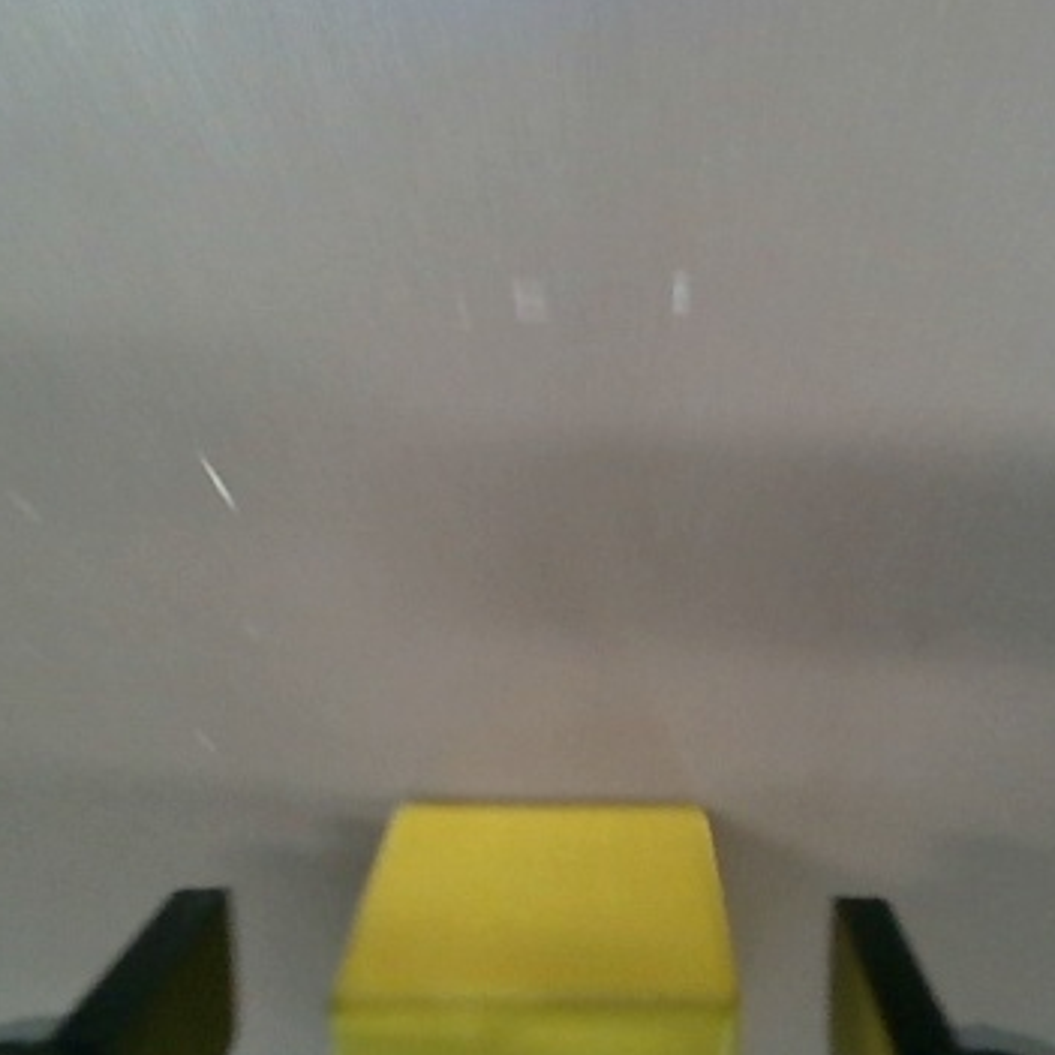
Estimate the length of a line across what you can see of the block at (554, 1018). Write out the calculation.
True size ≈ 4.8 cm
Opposite edges: (332, 1018), (737, 1018)
Apparent size = 737 - 332 = 405 px
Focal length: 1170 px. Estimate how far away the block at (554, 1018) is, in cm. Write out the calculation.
Distance from the camera = focal length × true size / apparent size = 1170 × 4.8 / 405 = 13.9 cm
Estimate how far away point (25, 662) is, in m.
0.19
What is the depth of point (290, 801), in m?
0.19
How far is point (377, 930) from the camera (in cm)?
15.4
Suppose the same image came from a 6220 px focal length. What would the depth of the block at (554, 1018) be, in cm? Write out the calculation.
Distance from the camera = focal length × true size / apparent size = 6220 × 4.8 / 405 = 73.7 cm
